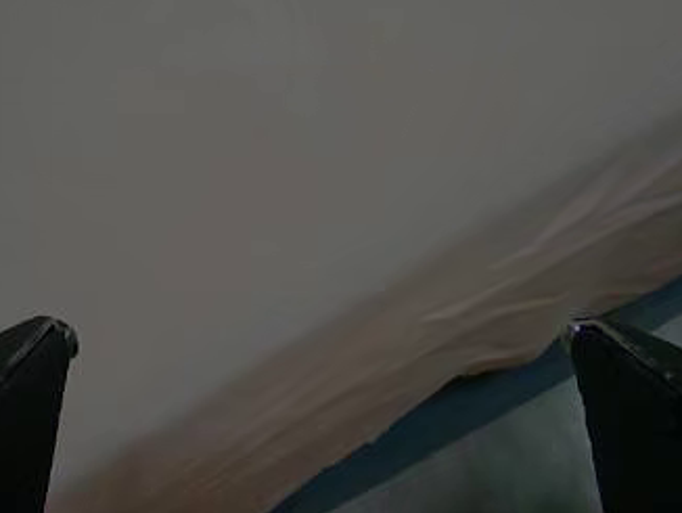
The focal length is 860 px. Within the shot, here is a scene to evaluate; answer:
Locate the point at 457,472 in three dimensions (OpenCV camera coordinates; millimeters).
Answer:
(91, 171, 697)

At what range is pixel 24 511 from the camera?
92 millimetres

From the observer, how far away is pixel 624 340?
103mm

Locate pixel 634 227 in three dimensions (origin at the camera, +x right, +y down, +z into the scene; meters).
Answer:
(0.109, -0.011, 0.331)

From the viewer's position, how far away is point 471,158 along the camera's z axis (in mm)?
319

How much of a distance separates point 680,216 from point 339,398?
0.147 meters

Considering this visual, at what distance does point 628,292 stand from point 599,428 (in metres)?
0.276

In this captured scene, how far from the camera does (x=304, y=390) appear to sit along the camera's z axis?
1.069 feet

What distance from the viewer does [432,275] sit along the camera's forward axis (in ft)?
1.040

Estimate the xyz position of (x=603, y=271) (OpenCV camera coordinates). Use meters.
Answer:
(0.100, 0.005, 0.342)

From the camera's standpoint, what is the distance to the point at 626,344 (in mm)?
102

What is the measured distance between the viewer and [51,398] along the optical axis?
102 millimetres

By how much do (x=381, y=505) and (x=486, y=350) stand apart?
0.393 metres

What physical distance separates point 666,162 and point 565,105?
0.041 metres

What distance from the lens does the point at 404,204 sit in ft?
1.042

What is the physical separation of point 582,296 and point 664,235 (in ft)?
0.124

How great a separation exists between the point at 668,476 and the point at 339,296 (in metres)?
0.229

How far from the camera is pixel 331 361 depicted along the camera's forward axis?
323 millimetres
